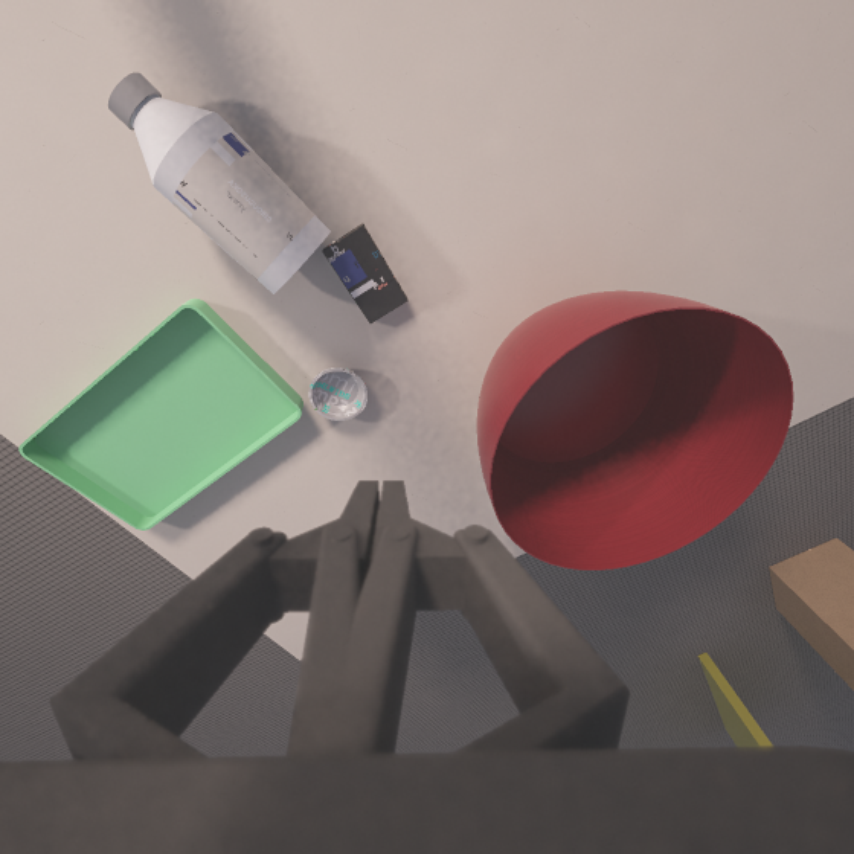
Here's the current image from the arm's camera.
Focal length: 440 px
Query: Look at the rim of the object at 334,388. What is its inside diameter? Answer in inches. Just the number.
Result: 2
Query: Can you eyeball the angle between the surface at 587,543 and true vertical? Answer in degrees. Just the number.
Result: 4
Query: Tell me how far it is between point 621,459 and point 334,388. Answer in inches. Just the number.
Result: 12
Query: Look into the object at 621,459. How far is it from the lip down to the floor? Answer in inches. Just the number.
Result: 5
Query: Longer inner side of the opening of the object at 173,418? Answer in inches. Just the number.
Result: 9
